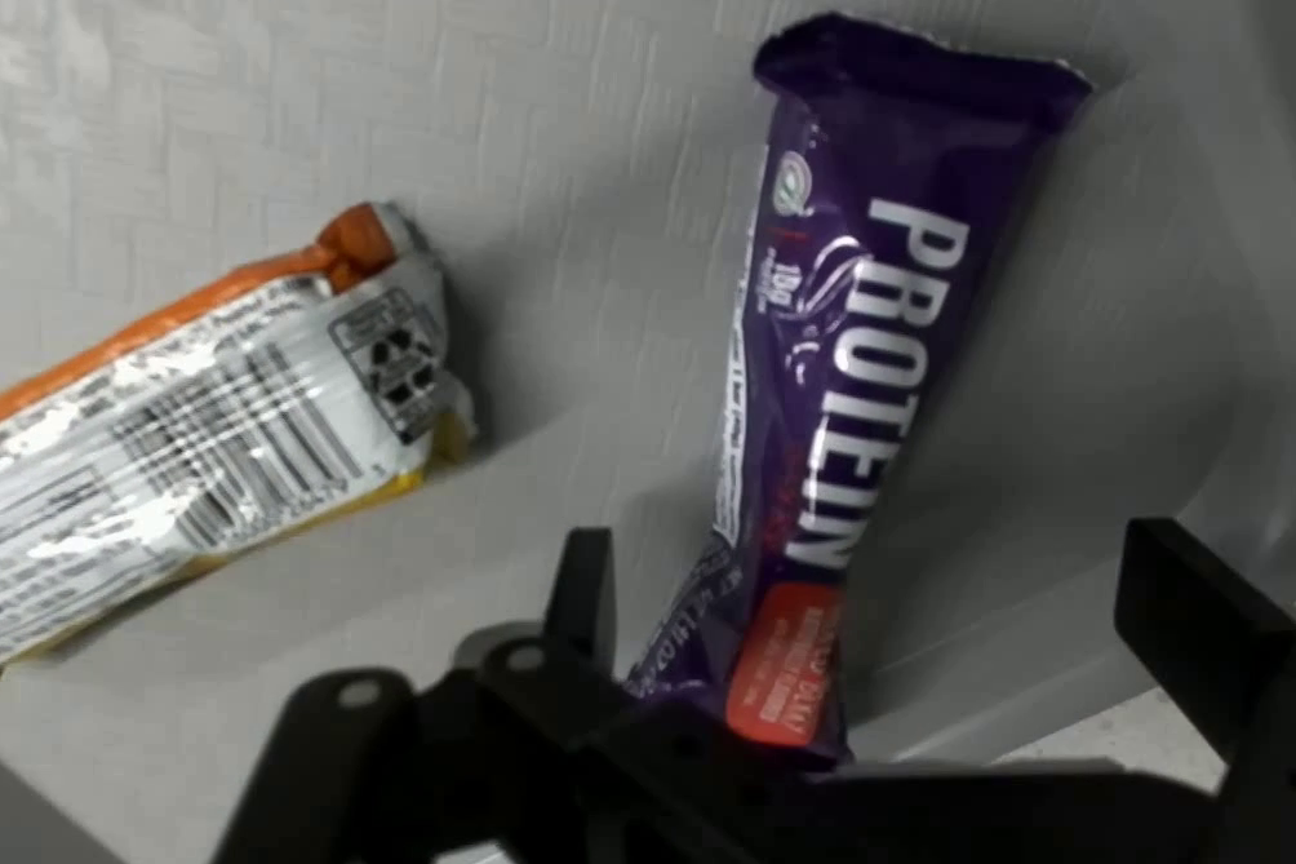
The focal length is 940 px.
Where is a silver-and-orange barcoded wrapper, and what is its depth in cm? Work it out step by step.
Position in the image: (180, 444)
Edges: (107, 340), (223, 563)
Size in pixels = √((223 - 107)² + (563 - 340)²) = 251 px
Actual size ≈ 4.0 cm
Depth = focal length · actual size / size in pixels = 940 · 4.0 / 251 = 15.0 cm
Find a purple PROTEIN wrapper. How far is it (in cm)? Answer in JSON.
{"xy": [869, 368], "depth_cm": 14.3}
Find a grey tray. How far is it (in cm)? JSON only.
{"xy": [591, 220], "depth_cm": 15.9}
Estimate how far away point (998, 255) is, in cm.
16.1
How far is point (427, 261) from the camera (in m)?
0.159
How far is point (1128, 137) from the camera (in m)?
0.153
